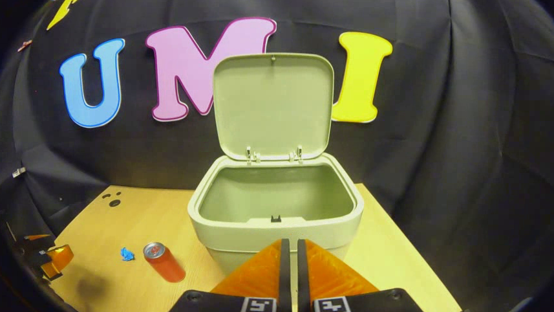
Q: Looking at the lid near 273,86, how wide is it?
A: Around 18 centimeters.
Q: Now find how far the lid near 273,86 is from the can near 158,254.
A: Around 41 centimeters.
